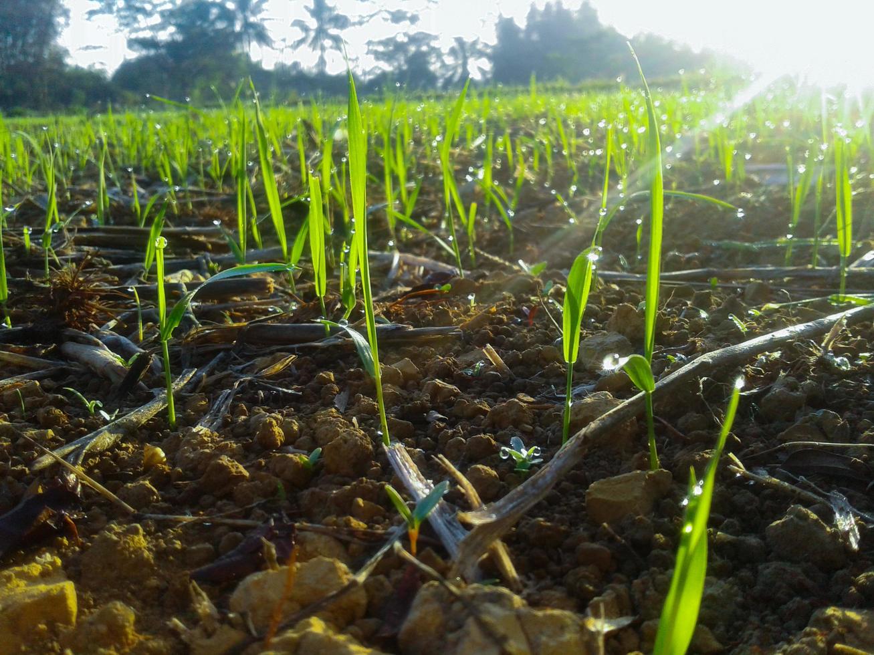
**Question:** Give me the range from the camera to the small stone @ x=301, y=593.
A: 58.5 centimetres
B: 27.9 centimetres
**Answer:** B: 27.9 centimetres

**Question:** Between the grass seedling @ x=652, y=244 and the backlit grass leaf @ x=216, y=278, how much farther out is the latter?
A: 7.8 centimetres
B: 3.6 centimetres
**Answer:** A: 7.8 centimetres

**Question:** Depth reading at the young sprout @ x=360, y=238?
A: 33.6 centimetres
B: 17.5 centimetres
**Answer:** A: 33.6 centimetres

